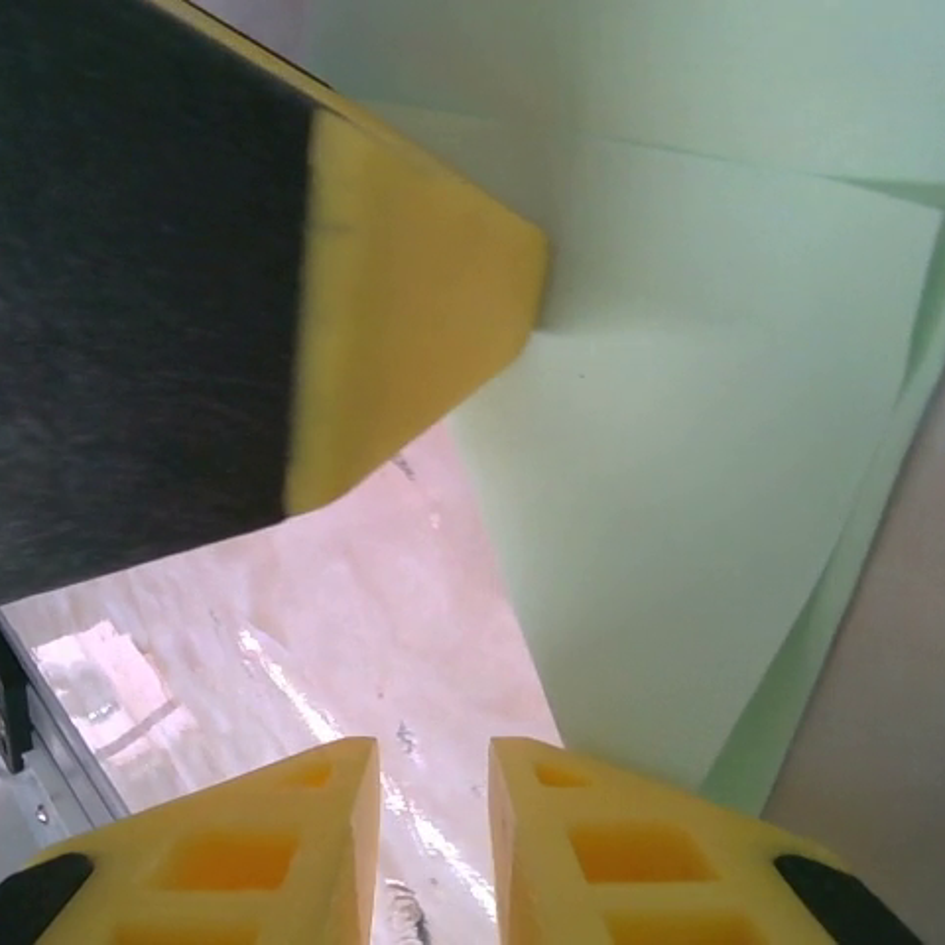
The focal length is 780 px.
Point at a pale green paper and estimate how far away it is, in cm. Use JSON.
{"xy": [670, 453], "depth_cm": 8.7}
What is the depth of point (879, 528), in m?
0.072
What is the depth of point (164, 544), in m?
0.063
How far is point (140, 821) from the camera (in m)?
0.070
